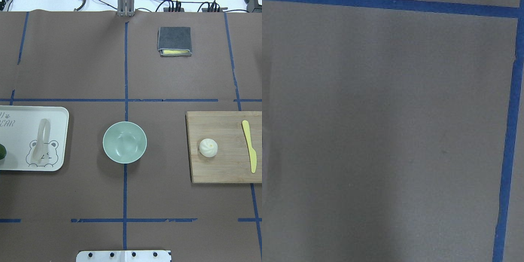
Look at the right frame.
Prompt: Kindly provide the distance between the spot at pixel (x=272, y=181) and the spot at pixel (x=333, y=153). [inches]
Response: about 2.6 in

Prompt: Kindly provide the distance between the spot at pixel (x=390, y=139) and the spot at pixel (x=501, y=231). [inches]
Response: about 5.5 in

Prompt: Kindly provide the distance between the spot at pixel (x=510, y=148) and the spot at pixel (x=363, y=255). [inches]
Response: about 6.9 in

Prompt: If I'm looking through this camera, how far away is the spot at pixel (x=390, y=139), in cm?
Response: about 33.5 cm

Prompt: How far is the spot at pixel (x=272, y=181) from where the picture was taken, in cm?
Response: about 34.3 cm

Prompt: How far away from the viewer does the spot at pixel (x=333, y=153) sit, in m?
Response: about 0.339 m

